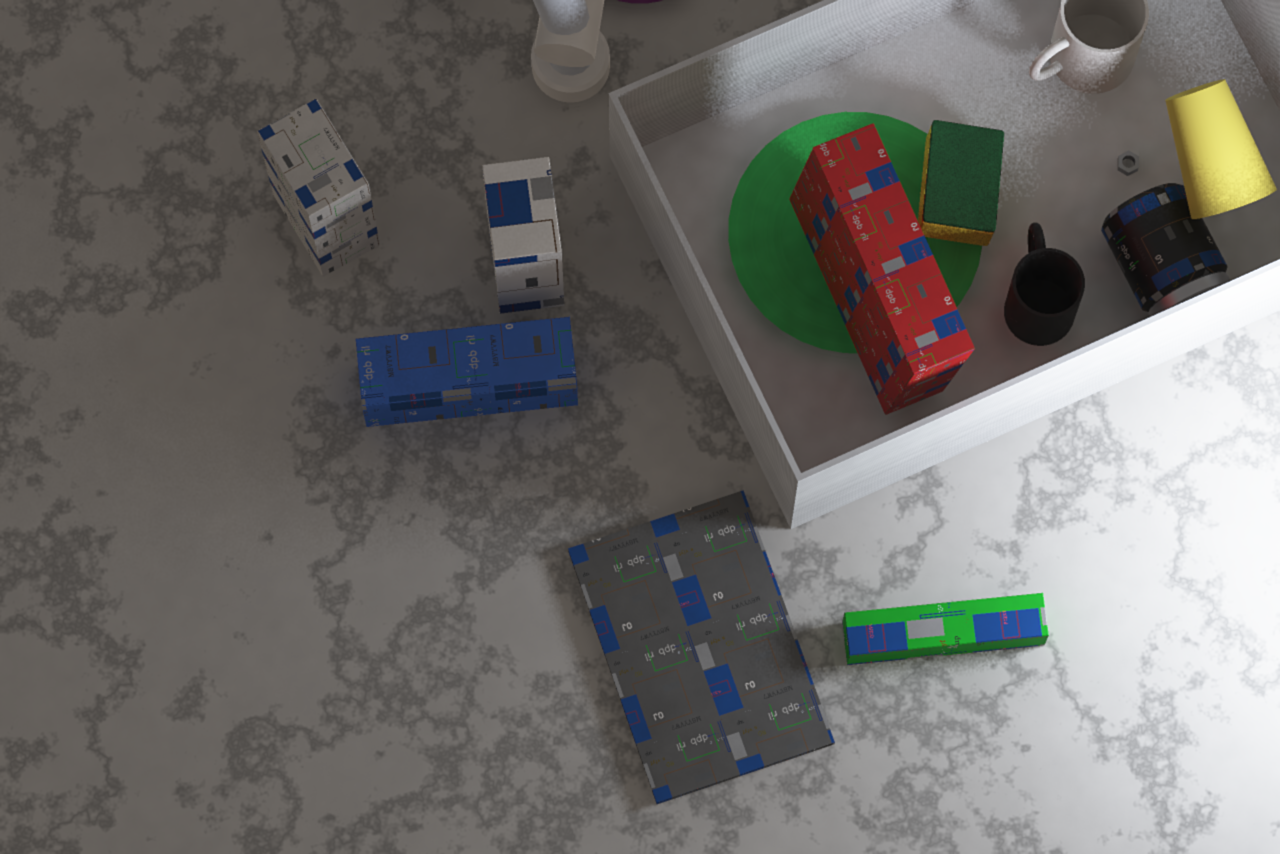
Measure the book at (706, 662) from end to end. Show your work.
Real size ≈ 24.9 cm
Endpoints: (657, 519), (745, 773)
Apparent size = √((745 - 657)² + (773 - 519)²) = 269 px
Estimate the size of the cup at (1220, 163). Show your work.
Real size ≈ 11.5 cm
Endpoints: (1195, 87), (1235, 207)
Apparent size = √((1235 - 1195)² + (207 - 87)²) = 126 px
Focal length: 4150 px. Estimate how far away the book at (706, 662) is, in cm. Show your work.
Depth = focal length · real size / apparent size = 4150 · 24.9 / 269 = 384.1 cm
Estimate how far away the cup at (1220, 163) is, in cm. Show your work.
Depth = focal length · real size / apparent size = 4150 · 11.5 / 126 = 378.8 cm
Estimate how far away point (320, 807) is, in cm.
375.1
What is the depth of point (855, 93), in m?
3.934
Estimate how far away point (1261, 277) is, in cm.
372.3
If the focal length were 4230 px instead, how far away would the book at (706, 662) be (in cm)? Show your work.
Depth = focal length · real size / apparent size = 4230 · 24.9 / 269 = 391.6 cm
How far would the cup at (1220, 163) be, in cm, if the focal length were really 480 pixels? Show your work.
Depth = focal length · real size / apparent size = 480 · 11.5 / 126 = 43.8 cm
